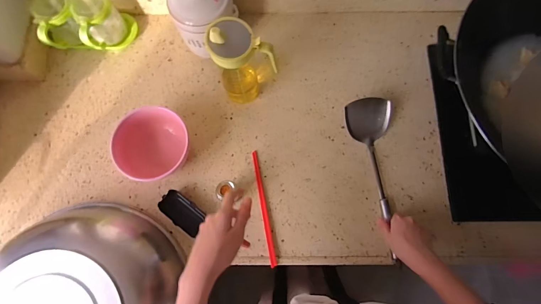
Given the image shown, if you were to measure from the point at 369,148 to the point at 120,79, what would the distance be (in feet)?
1.970

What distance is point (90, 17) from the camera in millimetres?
611

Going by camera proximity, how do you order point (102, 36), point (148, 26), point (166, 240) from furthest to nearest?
point (148, 26) > point (102, 36) > point (166, 240)

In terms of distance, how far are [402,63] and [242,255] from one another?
578mm

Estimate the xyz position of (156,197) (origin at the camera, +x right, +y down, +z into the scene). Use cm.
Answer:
(-24.6, 9.8, 61.7)

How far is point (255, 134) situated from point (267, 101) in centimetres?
8.3

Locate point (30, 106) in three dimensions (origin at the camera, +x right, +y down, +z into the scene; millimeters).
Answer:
(-582, -112, 693)

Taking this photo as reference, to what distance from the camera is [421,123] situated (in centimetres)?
65.4

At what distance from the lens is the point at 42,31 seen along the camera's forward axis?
606 millimetres

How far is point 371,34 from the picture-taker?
706 millimetres

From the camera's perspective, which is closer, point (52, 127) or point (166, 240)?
point (166, 240)

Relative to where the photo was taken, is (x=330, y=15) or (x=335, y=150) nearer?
(x=335, y=150)

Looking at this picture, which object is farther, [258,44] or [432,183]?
[432,183]

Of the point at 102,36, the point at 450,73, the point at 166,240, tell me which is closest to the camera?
the point at 450,73

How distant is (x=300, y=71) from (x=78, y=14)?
496mm

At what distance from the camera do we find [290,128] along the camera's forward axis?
2.126ft

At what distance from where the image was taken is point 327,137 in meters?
0.643

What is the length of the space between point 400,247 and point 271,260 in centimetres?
24.2

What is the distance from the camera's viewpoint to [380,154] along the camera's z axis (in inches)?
25.03

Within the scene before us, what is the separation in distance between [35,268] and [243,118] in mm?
490

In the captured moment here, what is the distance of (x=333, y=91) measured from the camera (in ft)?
2.203

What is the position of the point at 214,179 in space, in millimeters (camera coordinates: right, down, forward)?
(-122, 60, 626)

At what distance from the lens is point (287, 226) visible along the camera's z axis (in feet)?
1.972
